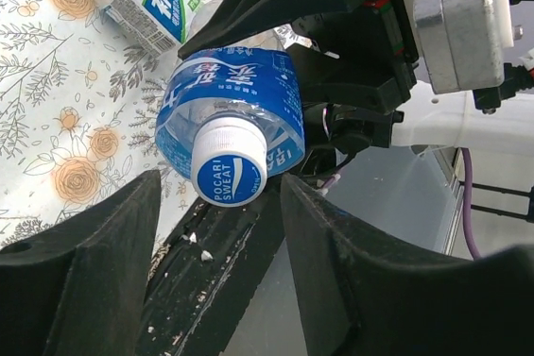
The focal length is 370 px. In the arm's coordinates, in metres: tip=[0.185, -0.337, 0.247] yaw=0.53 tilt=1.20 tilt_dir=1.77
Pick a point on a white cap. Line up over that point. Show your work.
White cap: at (229, 175)
Spot straight below the gripper: (220, 181)
Gap right in the image ≈ -0.003 m
Gap up in the image ≈ 0.002 m
Image right, in the arm's axes = (cos(yaw), sin(yaw)) = (cos(0.53), sin(0.53)) = (0.863, 0.506)
Image up, in the arm's axes = (-sin(yaw), cos(yaw)) = (-0.506, 0.863)
Move = gap right * image right + gap up * image up = -0.003 * (0.863, 0.506) + 0.002 * (-0.506, 0.863) = (-0.004, 0.000) m
New position = tip + move = (0.185, -0.337) + (-0.004, 0.000) = (0.181, -0.337) m
Distance to move = sqrt((-0.004)^2 + 0.000^2) = 0.004 m
Lined up already (within 0.02 m)? 0.004 < 0.02, so yes
